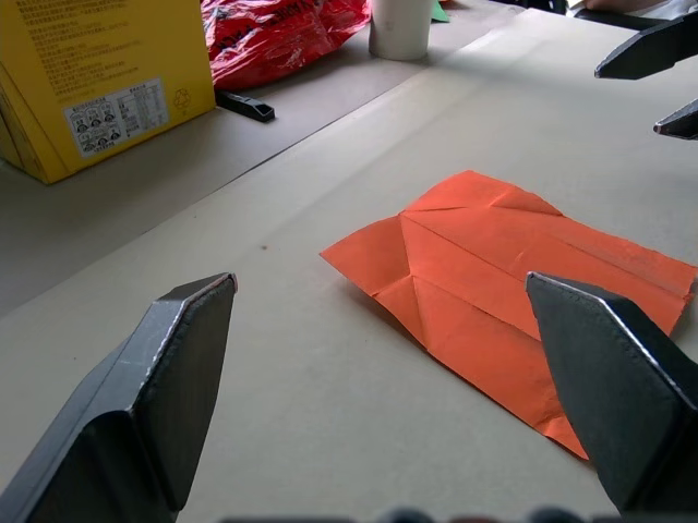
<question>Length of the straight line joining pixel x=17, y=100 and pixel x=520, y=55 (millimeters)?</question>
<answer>443mm</answer>
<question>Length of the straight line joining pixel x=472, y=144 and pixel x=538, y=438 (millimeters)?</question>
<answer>211mm</answer>
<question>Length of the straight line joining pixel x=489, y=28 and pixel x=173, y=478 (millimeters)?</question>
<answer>584mm</answer>
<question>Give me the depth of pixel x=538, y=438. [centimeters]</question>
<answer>15.8cm</answer>
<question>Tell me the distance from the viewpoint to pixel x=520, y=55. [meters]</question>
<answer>0.450m</answer>
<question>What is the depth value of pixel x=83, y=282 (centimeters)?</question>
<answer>20.3cm</answer>
